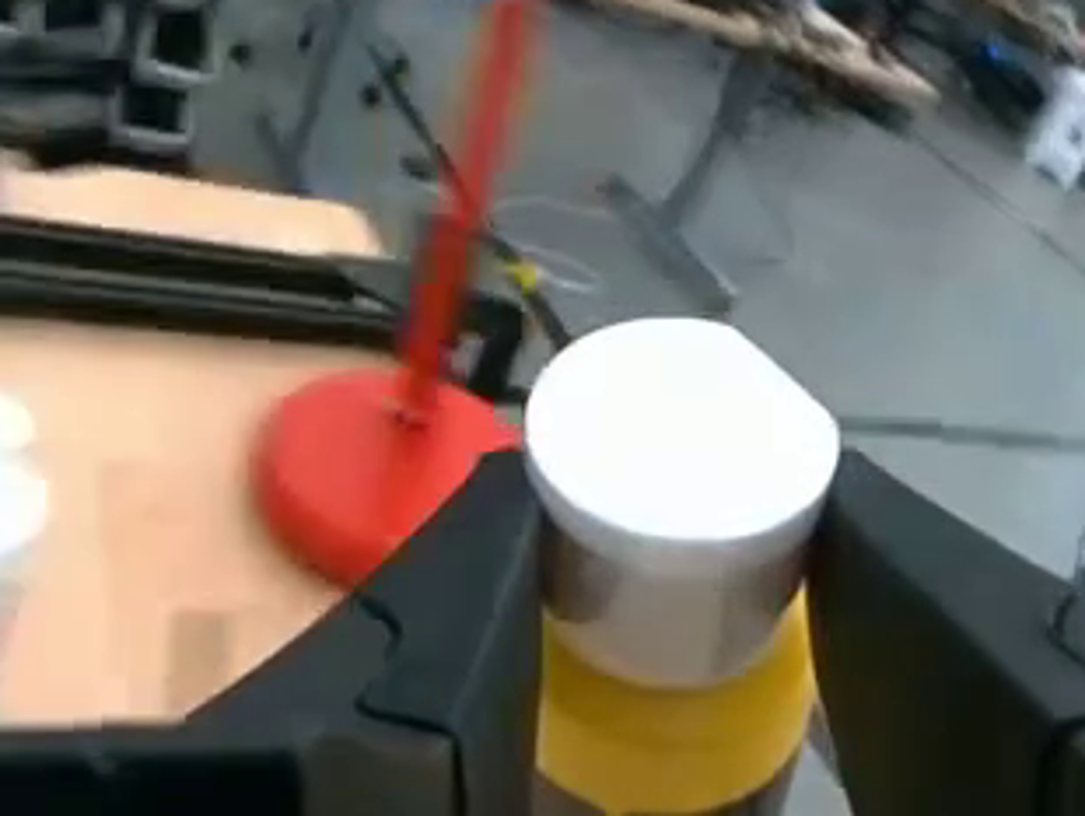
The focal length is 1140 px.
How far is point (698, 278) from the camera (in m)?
3.196
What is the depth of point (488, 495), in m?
0.093
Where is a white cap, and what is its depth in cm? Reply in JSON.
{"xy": [677, 432], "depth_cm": 9.5}
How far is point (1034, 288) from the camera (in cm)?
452.8
